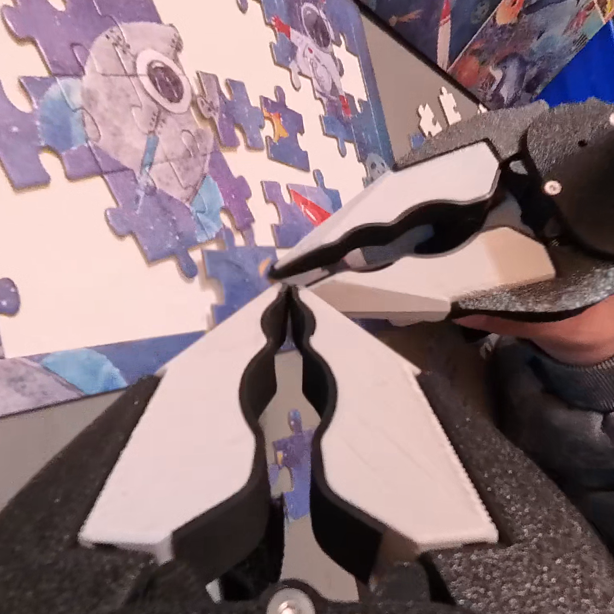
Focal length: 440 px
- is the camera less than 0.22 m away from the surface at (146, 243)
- Yep.
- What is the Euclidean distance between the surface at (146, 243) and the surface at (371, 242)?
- 0.089 m.
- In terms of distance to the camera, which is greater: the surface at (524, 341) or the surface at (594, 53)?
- The surface at (594, 53).
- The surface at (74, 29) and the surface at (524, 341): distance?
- 0.283 m.
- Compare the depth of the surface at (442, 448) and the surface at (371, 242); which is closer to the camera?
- The surface at (442, 448).
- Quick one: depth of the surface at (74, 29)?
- 0.148 m.
